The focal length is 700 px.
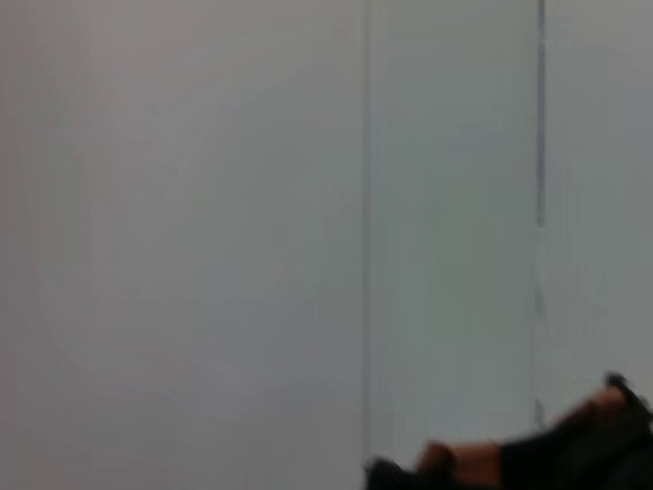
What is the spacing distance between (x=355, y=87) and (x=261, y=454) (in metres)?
0.38

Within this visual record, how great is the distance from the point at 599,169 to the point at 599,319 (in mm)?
189

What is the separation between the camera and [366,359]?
0.75 metres

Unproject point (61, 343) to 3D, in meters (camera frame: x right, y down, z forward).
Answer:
(-0.206, 0.077, 0.544)

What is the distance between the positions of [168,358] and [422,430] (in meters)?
0.34

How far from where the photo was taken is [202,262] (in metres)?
0.61

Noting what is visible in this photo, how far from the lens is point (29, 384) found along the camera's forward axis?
52.9cm

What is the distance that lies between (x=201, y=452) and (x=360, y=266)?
0.811 ft

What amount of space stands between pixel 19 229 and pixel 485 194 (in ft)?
1.76

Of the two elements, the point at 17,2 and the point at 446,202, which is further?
the point at 446,202

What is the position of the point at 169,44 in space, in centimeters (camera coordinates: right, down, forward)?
(-13.2, -16.9, 59.3)

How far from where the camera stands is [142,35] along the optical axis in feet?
1.90

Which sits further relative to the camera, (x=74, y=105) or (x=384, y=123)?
(x=384, y=123)

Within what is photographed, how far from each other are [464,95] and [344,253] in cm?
25.6

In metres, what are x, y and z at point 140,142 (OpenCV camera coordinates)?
(-0.154, -0.085, 0.579)

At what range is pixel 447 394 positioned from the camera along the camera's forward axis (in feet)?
2.70

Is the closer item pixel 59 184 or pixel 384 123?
pixel 59 184

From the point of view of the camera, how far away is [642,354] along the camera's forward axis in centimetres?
87.7

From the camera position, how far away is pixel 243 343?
0.64 metres

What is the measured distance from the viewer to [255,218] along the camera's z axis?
2.129 feet

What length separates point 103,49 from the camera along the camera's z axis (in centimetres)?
56.3
